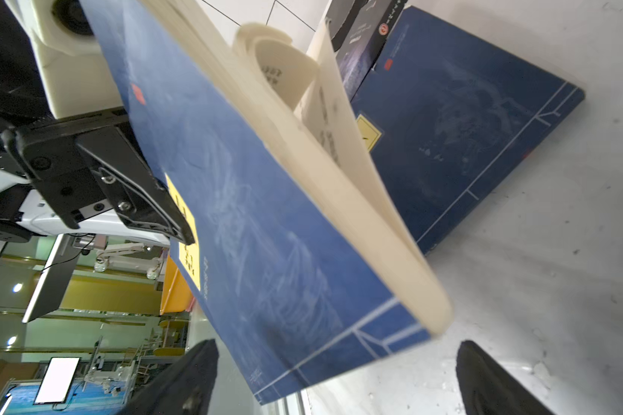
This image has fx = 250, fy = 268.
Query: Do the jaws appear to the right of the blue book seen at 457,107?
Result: No.
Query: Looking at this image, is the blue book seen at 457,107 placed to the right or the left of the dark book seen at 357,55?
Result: Right.
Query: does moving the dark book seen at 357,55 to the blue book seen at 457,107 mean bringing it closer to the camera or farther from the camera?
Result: Closer.
